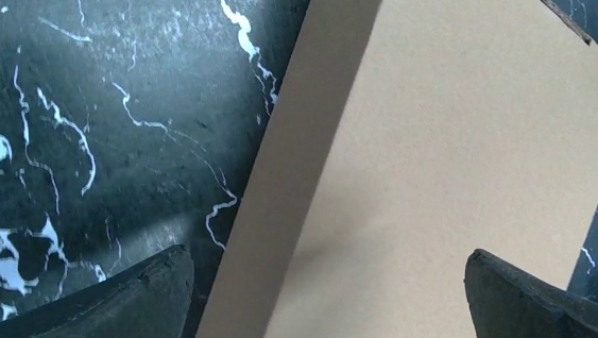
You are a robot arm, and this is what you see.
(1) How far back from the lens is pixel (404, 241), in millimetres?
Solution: It's about 182 millimetres away.
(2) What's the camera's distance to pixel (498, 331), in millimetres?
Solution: Around 112 millimetres.
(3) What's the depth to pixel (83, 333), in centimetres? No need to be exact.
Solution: Looks like 9 centimetres.
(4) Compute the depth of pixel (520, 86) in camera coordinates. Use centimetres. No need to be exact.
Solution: Looks like 20 centimetres.
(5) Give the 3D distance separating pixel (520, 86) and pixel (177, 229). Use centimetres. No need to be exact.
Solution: Just about 16 centimetres.
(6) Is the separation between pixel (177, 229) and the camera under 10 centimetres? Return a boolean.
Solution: False
